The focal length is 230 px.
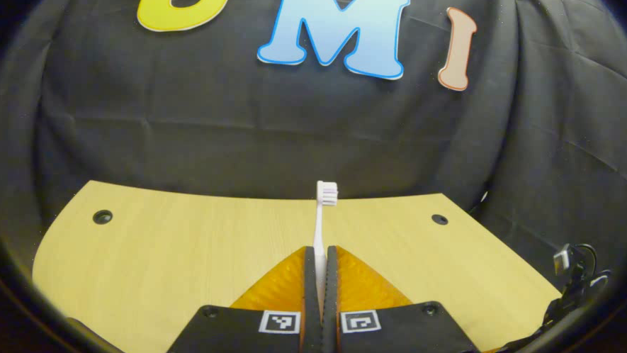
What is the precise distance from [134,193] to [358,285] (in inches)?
23.87

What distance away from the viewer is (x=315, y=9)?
1.471 feet

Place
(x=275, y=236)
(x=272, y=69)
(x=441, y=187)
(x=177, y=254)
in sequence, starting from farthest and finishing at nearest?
(x=441, y=187) → (x=272, y=69) → (x=275, y=236) → (x=177, y=254)

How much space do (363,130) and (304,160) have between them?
7.65 inches

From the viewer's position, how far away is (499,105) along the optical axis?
0.674 meters

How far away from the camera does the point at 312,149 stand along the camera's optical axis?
61.8 centimetres

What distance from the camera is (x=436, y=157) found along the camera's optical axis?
720mm

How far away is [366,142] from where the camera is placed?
2.090ft

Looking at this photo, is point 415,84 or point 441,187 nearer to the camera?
point 415,84

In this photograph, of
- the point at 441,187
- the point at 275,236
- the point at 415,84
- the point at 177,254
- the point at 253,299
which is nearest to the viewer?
the point at 253,299

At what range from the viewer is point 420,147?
0.686 m

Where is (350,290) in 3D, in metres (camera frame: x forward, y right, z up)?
(0.091, 0.017, -0.061)

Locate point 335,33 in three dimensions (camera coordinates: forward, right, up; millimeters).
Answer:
(486, 60, 432)

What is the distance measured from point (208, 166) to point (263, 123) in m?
0.204

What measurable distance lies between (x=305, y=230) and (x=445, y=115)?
0.617 m

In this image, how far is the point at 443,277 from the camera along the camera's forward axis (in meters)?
0.386

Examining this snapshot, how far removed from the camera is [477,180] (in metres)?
0.826

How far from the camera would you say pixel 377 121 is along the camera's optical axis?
2.019 ft

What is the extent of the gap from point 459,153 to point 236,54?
0.858 m

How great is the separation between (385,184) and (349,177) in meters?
0.140

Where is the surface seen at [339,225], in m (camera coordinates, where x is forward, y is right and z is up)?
(0.529, 0.063, -0.137)

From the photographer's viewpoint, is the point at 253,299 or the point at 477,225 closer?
the point at 253,299

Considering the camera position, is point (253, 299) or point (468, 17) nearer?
point (253, 299)
